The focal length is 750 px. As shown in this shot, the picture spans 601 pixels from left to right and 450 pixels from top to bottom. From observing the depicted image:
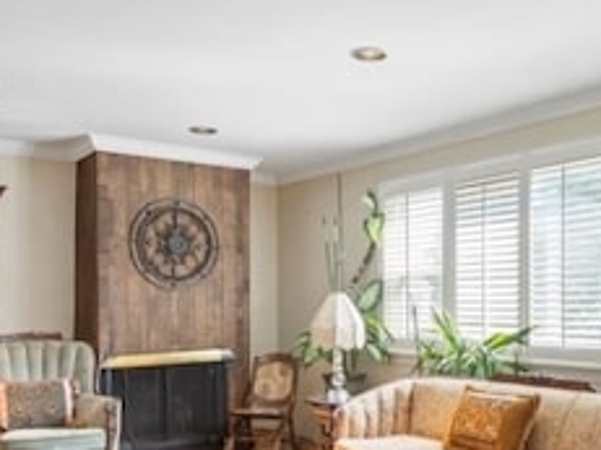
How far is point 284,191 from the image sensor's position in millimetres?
7457

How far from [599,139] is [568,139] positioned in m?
0.25

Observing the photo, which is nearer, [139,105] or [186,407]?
[139,105]

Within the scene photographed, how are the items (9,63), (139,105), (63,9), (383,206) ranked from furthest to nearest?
(383,206) → (139,105) → (9,63) → (63,9)

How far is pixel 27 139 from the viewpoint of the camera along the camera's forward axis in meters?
6.15

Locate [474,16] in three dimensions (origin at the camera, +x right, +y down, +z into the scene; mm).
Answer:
(787, -911, 3348)

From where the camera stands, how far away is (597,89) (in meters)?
4.31

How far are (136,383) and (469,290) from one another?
9.17ft

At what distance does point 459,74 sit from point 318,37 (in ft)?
3.04

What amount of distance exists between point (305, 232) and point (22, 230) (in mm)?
2397

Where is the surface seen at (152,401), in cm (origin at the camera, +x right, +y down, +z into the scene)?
(-118, 146, 616)

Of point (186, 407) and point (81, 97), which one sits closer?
point (81, 97)

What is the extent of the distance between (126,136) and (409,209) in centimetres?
225

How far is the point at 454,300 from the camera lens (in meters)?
5.35

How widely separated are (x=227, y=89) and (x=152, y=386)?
2.75 meters

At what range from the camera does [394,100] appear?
186 inches

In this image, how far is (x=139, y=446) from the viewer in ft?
19.8

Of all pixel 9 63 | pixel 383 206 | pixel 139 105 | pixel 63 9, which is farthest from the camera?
pixel 383 206

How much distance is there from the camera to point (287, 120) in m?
5.34

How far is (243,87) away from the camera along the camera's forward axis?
179 inches

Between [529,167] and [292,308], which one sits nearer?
[529,167]

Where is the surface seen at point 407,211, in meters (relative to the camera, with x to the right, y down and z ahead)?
(0.87, -0.09, 5.90)

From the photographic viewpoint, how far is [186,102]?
4938 millimetres
